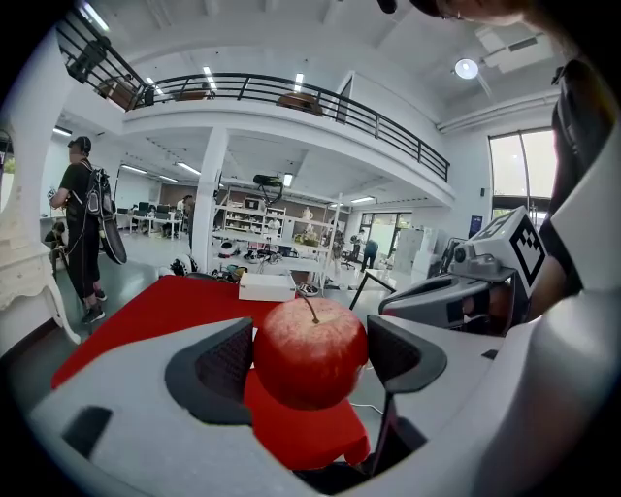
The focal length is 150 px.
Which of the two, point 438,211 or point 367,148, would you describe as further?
point 438,211

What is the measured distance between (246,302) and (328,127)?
254.4 cm

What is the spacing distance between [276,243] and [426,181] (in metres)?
3.47

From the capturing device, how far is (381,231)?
19.091ft

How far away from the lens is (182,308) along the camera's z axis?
0.42m

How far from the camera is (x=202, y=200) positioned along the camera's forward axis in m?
1.84

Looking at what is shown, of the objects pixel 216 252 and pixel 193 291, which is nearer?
pixel 193 291

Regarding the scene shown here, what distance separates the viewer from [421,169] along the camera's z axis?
2.47 meters

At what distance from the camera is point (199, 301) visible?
49.0cm

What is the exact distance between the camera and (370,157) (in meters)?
2.24

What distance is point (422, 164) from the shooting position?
9.182ft

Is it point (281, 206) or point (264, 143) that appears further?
point (281, 206)

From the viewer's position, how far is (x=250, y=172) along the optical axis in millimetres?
4602

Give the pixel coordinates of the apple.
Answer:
(311,350)

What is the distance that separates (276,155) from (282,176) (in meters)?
0.73

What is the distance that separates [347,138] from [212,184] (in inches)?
88.97

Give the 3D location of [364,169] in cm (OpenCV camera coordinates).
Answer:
(125.2, -179.4, 305.0)

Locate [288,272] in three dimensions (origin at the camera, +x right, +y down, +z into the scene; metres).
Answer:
(-0.401, 0.477, 2.682)
